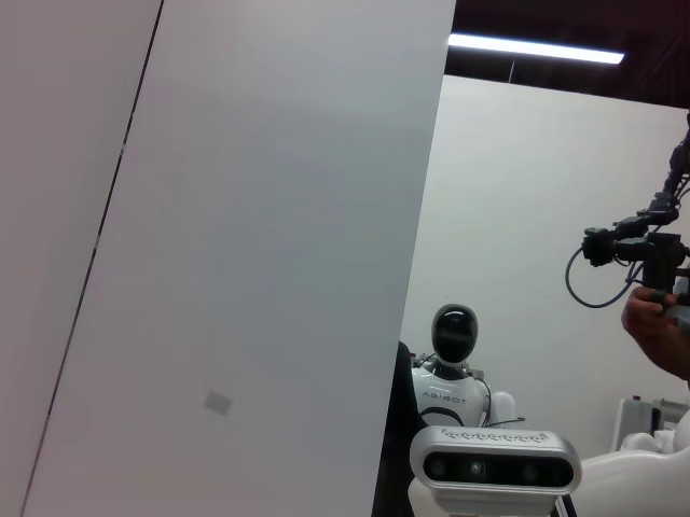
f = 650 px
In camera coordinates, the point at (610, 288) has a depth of 2.9 m.
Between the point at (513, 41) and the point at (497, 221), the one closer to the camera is the point at (497, 221).
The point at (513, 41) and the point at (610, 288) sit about 1.8 m from each other.
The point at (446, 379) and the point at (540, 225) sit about 1.1 m from each other.
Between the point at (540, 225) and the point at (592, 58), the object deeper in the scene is the point at (592, 58).
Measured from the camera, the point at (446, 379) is 2.3 m away.
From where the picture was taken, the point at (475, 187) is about 3.1 m away.
